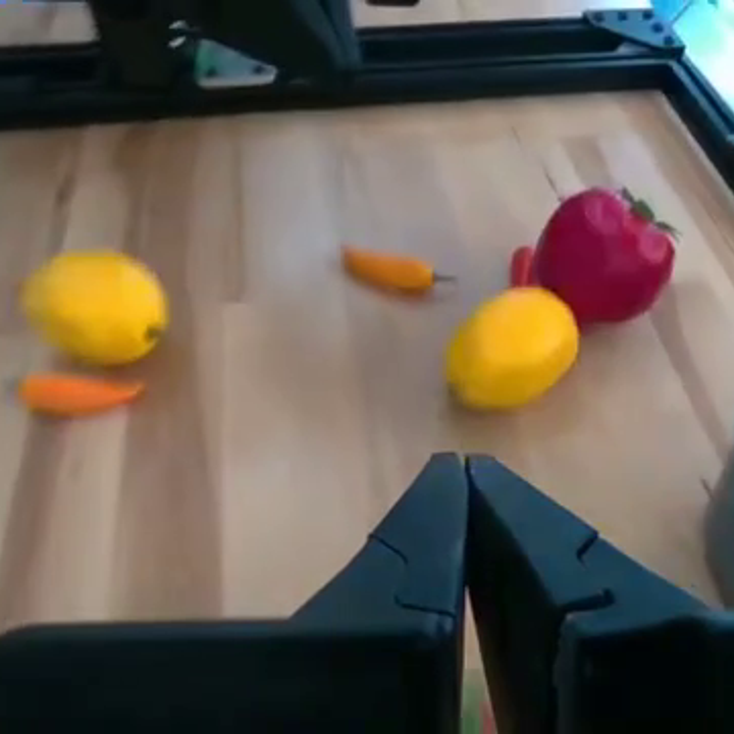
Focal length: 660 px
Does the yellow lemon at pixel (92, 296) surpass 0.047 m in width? yep
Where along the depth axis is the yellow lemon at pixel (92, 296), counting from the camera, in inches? It's roughly 11.5 in from the lens.
